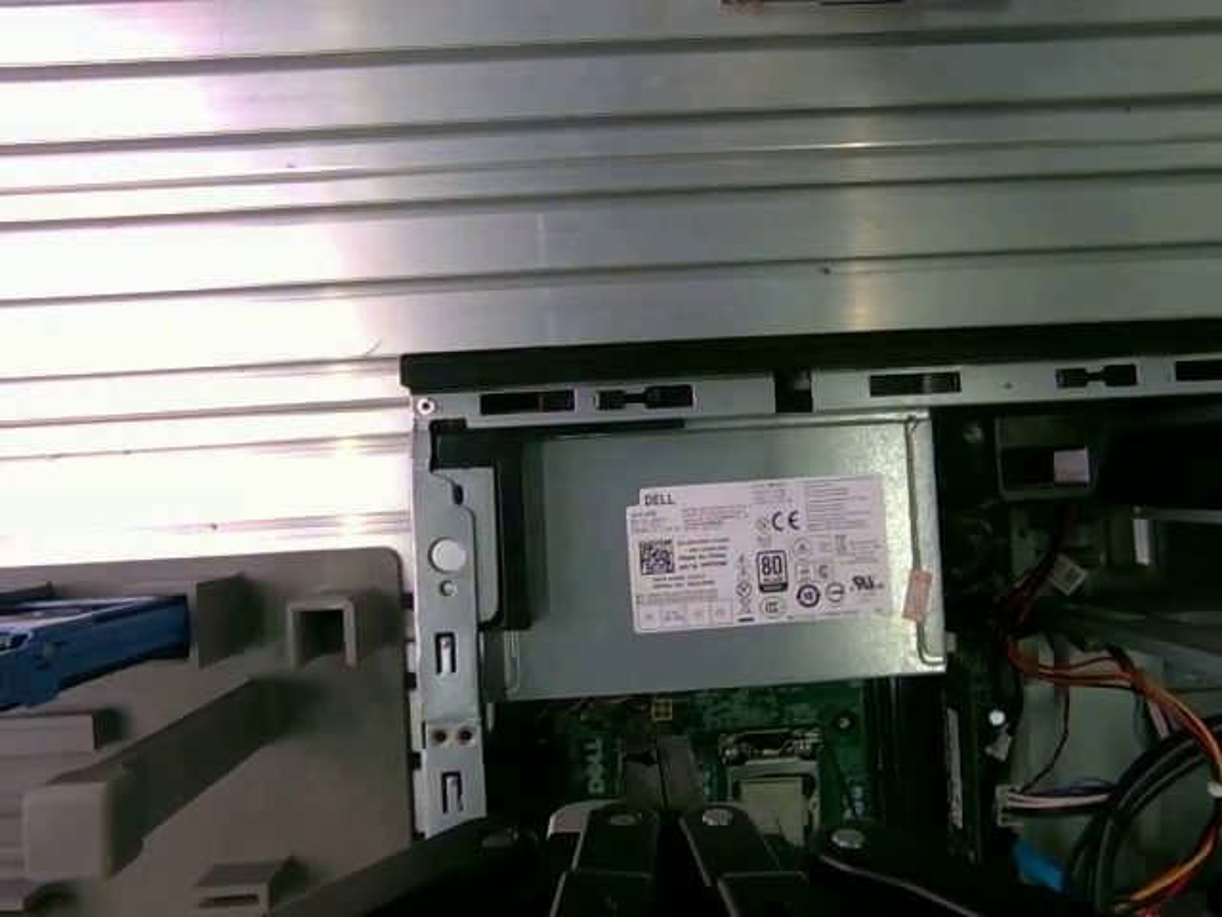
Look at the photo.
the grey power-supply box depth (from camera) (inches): 8.8
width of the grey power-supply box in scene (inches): 3.1
